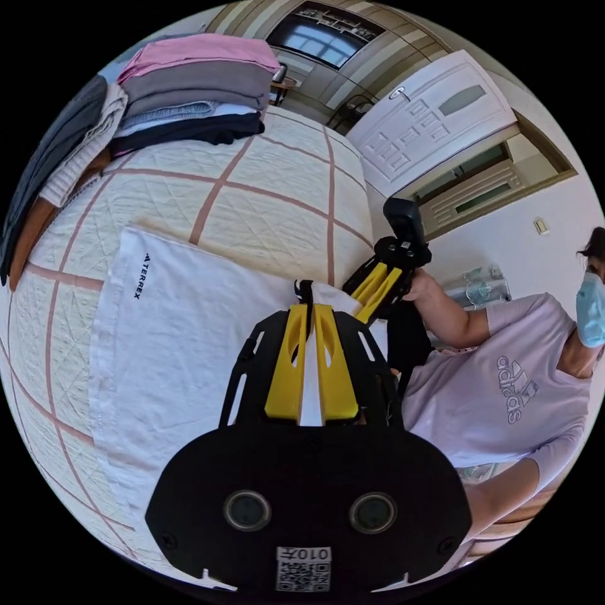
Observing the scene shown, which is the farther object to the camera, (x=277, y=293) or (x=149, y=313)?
(x=277, y=293)

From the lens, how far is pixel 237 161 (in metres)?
0.215

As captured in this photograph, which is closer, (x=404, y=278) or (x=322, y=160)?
(x=404, y=278)

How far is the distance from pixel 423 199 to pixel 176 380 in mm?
3425

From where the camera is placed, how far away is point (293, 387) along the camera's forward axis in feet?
0.232

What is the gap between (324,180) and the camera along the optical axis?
0.293 metres

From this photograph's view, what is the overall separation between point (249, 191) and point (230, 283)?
147 mm

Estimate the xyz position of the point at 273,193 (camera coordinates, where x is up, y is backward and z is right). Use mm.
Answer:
(175, -232, -49)

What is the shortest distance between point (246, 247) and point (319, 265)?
10.3 centimetres

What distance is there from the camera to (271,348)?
87mm

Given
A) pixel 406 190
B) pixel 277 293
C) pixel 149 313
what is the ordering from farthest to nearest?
pixel 406 190
pixel 277 293
pixel 149 313

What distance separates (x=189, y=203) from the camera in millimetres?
171

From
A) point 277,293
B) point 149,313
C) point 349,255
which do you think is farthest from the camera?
point 349,255

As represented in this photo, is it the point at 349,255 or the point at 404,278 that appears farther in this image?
the point at 349,255

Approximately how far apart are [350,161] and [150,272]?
1.665ft

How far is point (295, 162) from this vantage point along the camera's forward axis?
0.269 m

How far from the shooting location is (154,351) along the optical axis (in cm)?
13.0

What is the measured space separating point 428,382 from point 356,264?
38.0 cm

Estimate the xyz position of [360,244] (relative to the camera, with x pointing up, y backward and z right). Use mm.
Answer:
(122, -310, 103)

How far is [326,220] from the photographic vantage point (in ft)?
0.894

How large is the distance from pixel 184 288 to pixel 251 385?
0.143 m

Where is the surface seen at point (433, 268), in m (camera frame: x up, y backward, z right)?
(0.295, -1.074, 0.937)

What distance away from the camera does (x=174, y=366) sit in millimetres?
136
